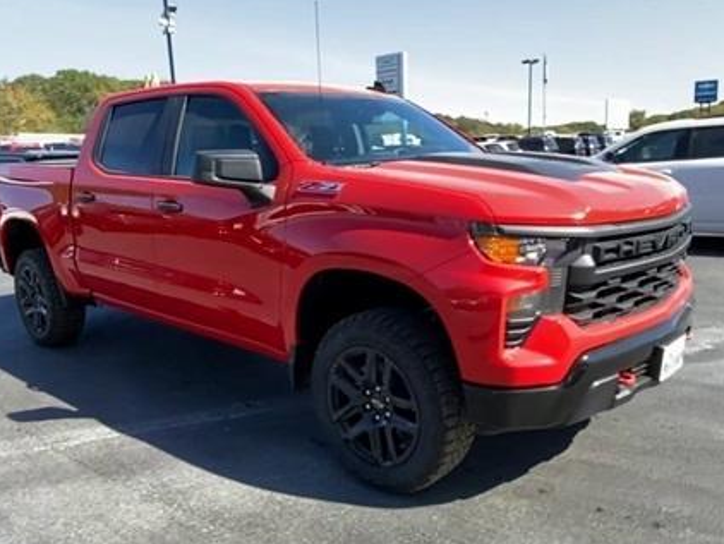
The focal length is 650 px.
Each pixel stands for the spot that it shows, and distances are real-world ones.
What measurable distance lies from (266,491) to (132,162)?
2352 millimetres

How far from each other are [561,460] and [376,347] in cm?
121

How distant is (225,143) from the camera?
3656 mm

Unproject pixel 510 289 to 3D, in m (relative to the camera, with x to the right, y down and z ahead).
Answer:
(0.55, 0.06, 2.42)

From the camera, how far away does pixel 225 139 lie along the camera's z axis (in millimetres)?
3653

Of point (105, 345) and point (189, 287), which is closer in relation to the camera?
point (189, 287)

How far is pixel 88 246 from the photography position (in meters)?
4.50

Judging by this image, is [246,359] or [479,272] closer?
[479,272]

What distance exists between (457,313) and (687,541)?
1.27 m

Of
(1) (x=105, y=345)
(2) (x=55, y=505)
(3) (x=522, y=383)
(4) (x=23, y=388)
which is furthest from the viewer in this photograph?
(1) (x=105, y=345)

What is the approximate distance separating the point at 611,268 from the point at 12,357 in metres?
4.60

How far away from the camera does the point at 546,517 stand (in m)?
2.75

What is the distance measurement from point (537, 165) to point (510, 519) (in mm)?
1648

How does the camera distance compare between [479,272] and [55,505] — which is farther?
[55,505]

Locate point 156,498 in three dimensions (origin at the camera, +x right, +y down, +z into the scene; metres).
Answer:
(-0.95, 1.05, 2.96)

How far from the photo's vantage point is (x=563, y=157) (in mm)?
3778

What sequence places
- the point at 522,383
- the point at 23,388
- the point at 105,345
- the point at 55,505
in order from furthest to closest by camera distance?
the point at 105,345 → the point at 23,388 → the point at 55,505 → the point at 522,383

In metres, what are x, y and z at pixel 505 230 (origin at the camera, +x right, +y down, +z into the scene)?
(0.53, -0.15, 2.45)

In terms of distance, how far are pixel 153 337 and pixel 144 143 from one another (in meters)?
2.05

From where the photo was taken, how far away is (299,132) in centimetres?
339

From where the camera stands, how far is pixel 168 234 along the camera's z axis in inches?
149

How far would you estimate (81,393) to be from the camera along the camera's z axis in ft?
14.0

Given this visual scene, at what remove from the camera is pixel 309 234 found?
2.98 m
